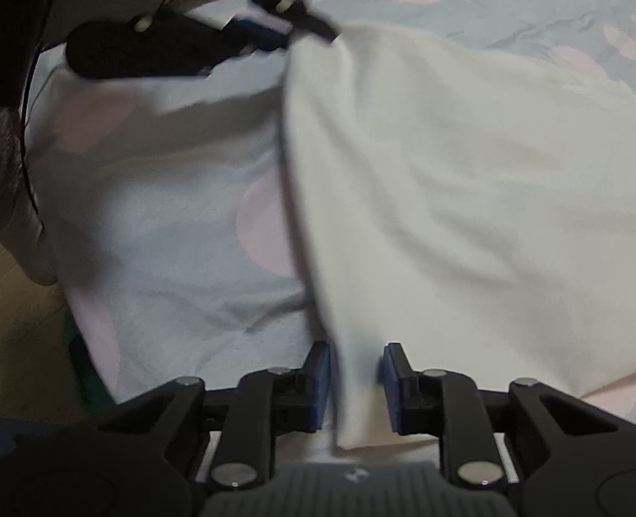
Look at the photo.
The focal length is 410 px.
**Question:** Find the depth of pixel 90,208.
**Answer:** 8.9 inches

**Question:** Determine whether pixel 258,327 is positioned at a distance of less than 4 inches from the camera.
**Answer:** No

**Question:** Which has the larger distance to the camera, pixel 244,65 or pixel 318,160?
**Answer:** Pixel 244,65

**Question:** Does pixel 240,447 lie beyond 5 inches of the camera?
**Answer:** No

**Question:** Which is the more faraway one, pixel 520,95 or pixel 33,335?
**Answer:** Pixel 33,335

